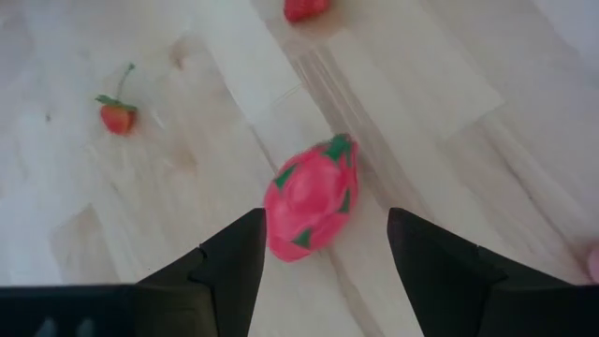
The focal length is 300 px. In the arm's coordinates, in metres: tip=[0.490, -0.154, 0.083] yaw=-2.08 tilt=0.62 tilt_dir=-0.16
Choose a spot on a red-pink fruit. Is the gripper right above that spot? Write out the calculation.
Red-pink fruit: at (312, 197)
Going straight down, the gripper lands at: (345, 229)
Offset right in the picture ≈ -0.014 m
Offset up in the picture ≈ 0.015 m
Picture right, in the arm's axes = (cos(yaw), sin(yaw)) = (cos(-2.08), sin(-2.08)) = (-0.487, -0.873)
Picture up, in the arm's axes = (-sin(yaw), cos(yaw)) = (0.873, -0.487)
Move = offset right · picture right + offset up · picture up = -0.014 · (-0.487, -0.873) + 0.015 · (0.873, -0.487) = (0.020, 0.005) m
Target = tip + move = (0.490, -0.154) + (0.020, 0.005) = (0.510, -0.149) m
Distance to move = √(0.020² + 0.005²) = 0.021 m
Lined up (within 0.02 m)? 0.021 ≥ 0.02, so no
